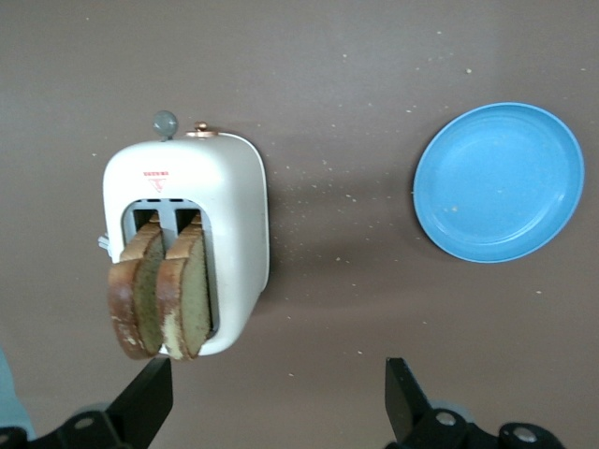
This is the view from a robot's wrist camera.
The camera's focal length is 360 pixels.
which is nearer, the surface at (165, 166) or the surface at (315, 369) Answer: the surface at (165, 166)
Tell me by how much the surface at (10, 333) is farther from the camera than the surface at (51, 144). Answer in cm. Answer: 9.3 cm
Give me the depth of the surface at (105, 357). Answer in cm. Answer: 58.5 cm
the depth at the surface at (26, 389), in cm? Answer: 61.6 cm
How far into the scene is the surface at (330, 282), counting from the camera, in cm? Answer: 52.0 cm
Give an estimate of the distance between the surface at (10, 333) and the surface at (330, 282). Answer in cm. Answer: 52.7 cm
